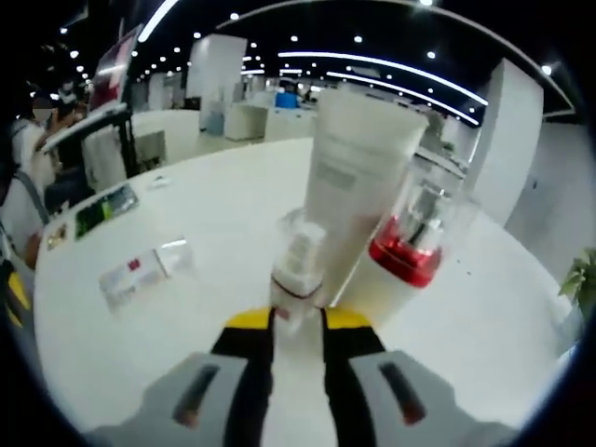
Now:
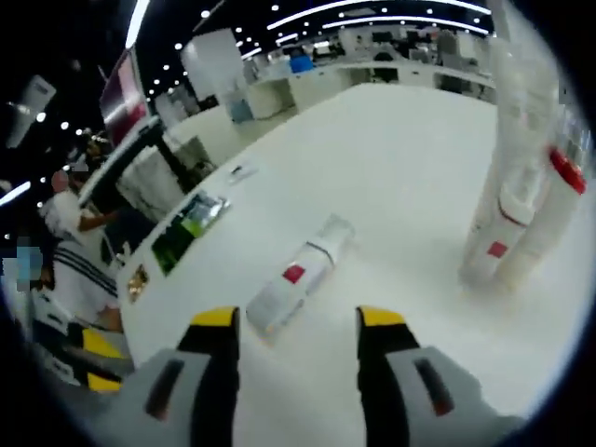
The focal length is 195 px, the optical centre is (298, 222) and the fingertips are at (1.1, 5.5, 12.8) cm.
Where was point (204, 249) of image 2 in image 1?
[105, 231]
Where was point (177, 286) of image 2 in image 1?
[78, 250]
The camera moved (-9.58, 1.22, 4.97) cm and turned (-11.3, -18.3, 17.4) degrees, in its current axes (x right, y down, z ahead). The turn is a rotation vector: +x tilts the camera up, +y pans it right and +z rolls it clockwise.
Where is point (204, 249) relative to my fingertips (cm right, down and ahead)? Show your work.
Same point in image 1: (105, 231)
Lens distortion: too large to triangulate
Depth ≈ 24.2 cm
Right of the camera ≈ -12.8 cm
Down from the camera ≈ 3.7 cm
From the fingertips = (right, down, depth) - fingertips = (-12.8, 3.7, 24.2) - (1.1, 5.5, 12.8) = (-13.9, -1.8, 11.4) cm
Would closing now pinch that exact spot? no
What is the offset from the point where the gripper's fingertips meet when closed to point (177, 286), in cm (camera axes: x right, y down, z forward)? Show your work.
Same point in image 1: (78, 250)
Lens distortion: too large to triangulate
Depth ≈ 21.0 cm
Right of the camera ≈ -15.9 cm
Down from the camera ≈ 8.4 cm
From the fingertips = (right, down, depth) - fingertips = (-15.9, 8.4, 21.0) - (1.1, 5.5, 12.8) = (-17.0, 2.9, 8.2) cm
Would closing now pinch that exact spot? no
